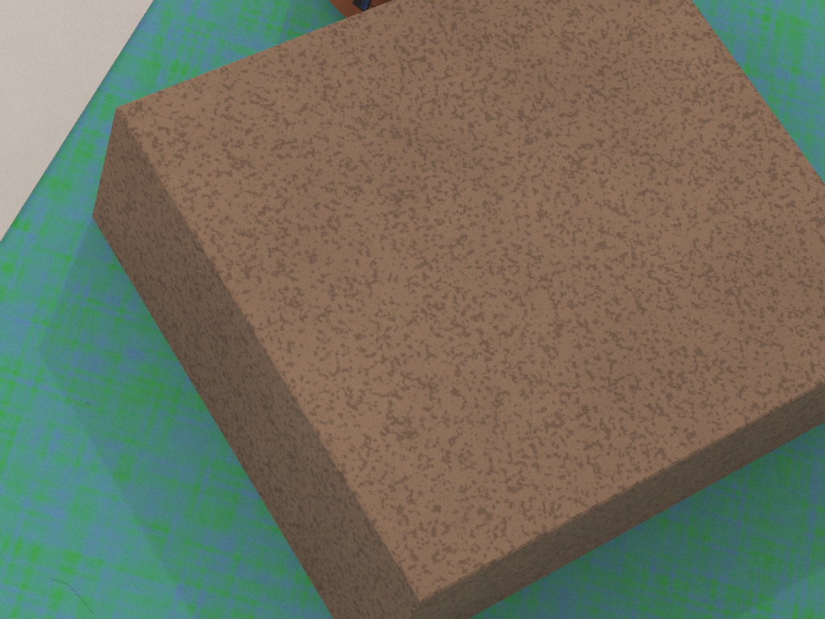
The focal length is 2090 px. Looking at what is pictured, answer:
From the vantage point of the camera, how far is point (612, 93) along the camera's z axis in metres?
0.756

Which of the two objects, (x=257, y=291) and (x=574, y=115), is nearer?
(x=257, y=291)

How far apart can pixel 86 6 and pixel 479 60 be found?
16.5 centimetres

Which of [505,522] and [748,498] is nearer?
[505,522]

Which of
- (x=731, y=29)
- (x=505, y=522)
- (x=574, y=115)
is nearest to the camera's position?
(x=505, y=522)

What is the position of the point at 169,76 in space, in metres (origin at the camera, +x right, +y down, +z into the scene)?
(-0.094, -0.090, 0.806)

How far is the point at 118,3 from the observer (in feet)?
2.671

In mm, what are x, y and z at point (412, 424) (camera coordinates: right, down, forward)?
(0, 37, 676)

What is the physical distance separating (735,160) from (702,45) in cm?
5.0

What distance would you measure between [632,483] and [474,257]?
0.309 ft

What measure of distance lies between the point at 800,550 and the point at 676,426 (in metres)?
0.110

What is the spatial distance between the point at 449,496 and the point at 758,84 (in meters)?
0.290

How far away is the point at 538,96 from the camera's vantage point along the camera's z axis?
747 millimetres

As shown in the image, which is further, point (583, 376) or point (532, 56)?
point (532, 56)

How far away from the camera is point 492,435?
681 mm

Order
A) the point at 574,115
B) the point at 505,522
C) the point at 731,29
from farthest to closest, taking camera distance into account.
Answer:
1. the point at 731,29
2. the point at 574,115
3. the point at 505,522

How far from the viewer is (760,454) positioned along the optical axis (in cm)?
78.6

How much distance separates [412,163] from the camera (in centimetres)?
72.1

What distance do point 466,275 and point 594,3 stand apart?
13.1 centimetres

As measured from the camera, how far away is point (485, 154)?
73.0 cm

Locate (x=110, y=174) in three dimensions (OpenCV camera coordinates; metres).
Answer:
(-0.106, -0.047, 0.734)

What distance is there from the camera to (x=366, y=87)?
28.78 inches

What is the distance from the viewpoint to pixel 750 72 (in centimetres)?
87.6
